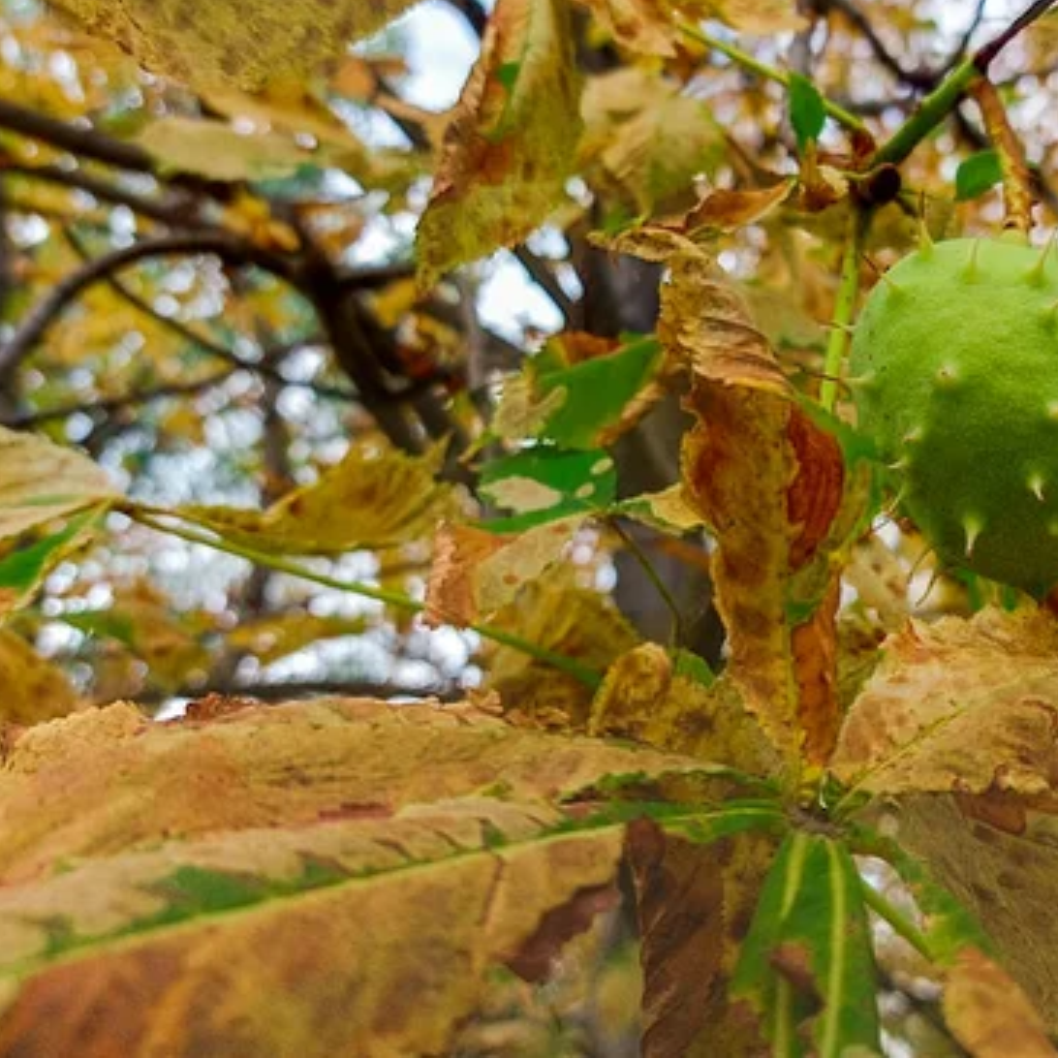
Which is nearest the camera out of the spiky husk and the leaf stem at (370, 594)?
spiky husk
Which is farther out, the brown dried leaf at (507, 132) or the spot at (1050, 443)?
brown dried leaf at (507, 132)
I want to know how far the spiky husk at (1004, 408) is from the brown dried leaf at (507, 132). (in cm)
11.3
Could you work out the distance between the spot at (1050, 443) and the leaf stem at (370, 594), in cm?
13.1
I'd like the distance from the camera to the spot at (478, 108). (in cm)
34.9
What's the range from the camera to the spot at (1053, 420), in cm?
28.9
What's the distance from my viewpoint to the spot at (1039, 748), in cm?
26.4
